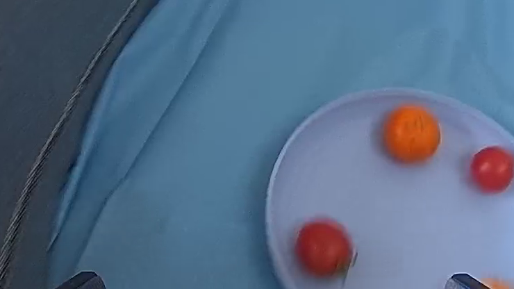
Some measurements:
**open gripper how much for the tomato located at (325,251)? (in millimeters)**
31

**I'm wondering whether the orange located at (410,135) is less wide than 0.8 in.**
no

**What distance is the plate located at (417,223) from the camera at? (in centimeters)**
31.3

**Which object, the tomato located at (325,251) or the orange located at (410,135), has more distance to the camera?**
orange

